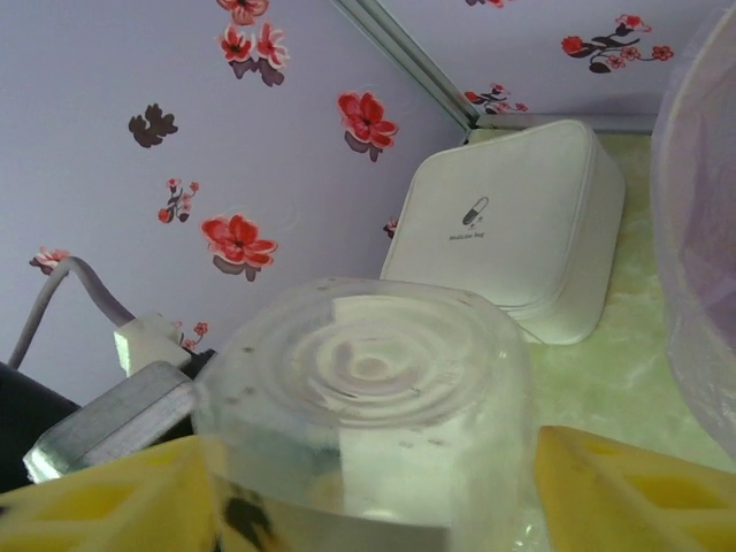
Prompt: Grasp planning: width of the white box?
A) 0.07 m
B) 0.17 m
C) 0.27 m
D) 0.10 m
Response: C

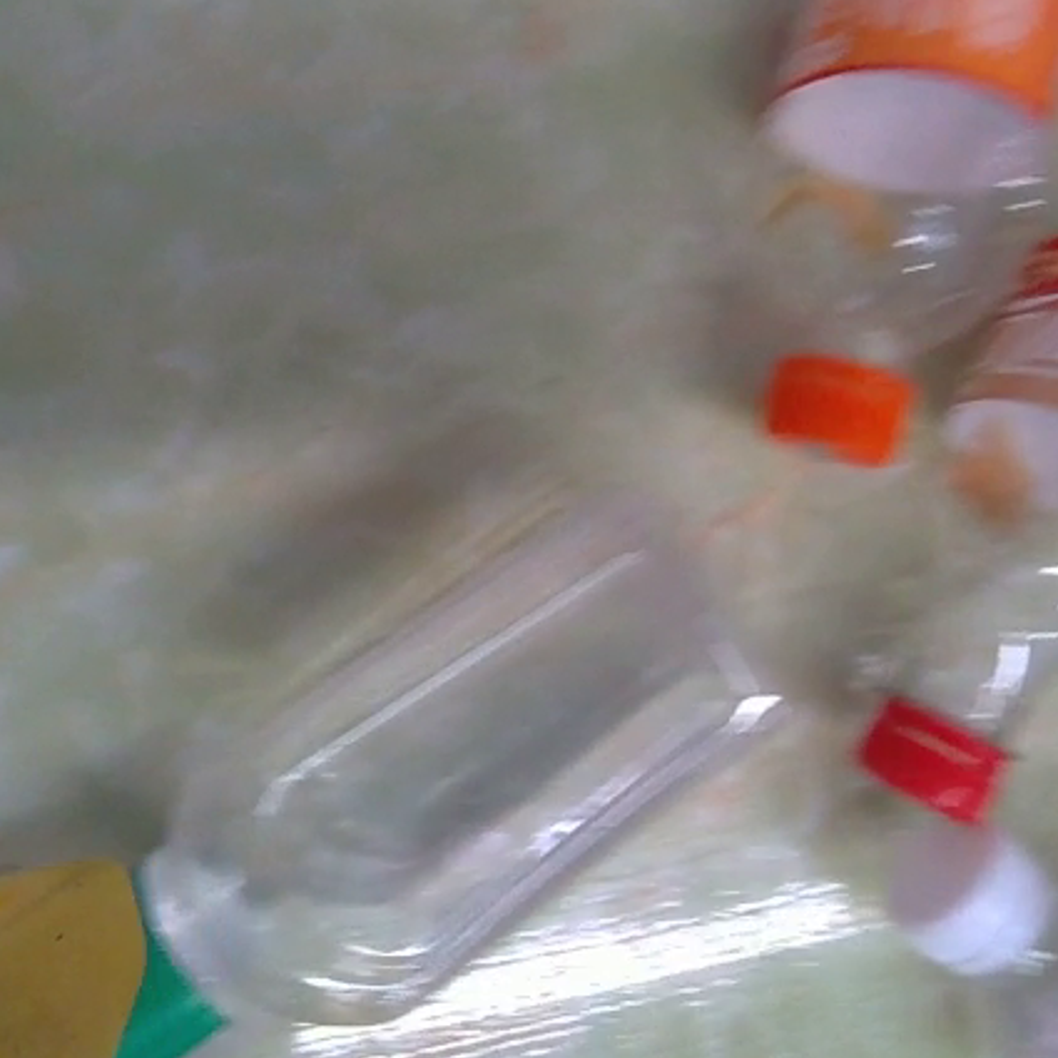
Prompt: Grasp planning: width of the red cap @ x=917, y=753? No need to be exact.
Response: 0.02 m

